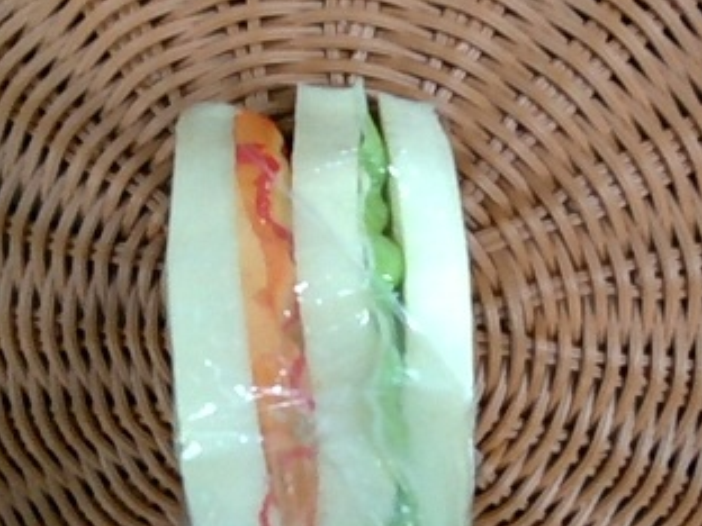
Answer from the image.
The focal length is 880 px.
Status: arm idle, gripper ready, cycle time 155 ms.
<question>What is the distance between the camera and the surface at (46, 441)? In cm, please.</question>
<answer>20.4 cm</answer>
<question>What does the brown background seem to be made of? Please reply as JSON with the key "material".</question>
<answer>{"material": "woven wicker or rattan-like strands"}</answer>
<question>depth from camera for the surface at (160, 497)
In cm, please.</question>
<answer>20.3 cm</answer>
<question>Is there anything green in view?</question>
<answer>Yes, there is a strip of green in the picture.</answer>
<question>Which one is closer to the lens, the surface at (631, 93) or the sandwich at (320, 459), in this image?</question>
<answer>The sandwich at (320, 459)</answer>
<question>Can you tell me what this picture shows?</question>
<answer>A sandwich with orange and green fillings between white slices, wrapped in clear plastic, lies on a brown woven surface that looks like a basket.</answer>
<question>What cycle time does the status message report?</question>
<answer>155 ms</answer>
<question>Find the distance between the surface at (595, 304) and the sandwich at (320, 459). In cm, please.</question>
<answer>8.2 cm</answer>
